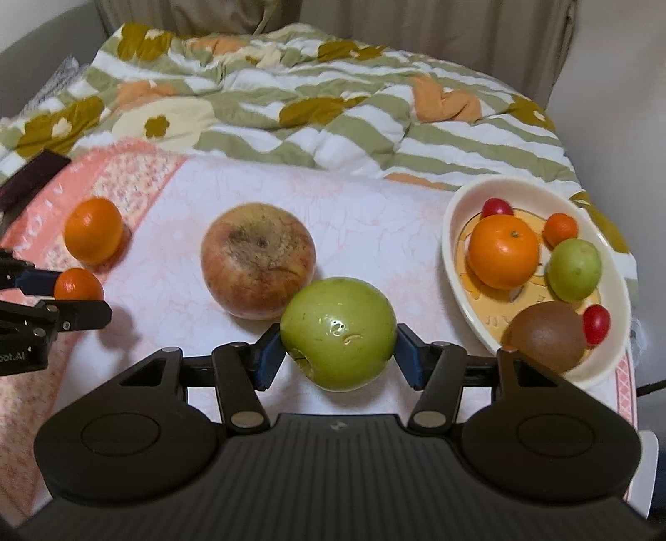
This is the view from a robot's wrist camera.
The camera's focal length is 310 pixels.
[request] What gripper opening do I need for the green apple located at (338,339)? A rough figure will do.
[reply] 5 cm.
[request] What's the z-distance of the oval white bowl from the camera? A rough figure will do.
[reply] 21 cm.
[request] Distance of the russet apple located at (258,260) from the lens? A rough figure will do.
[reply] 16 cm.
[request] Which one's further back, the kiwi or the green apple located at (338,339)?
[reply] The kiwi.
[request] how far is it the russet apple located at (258,260) to the green apple located at (338,339)
A rough figure will do.
[reply] 7 cm.
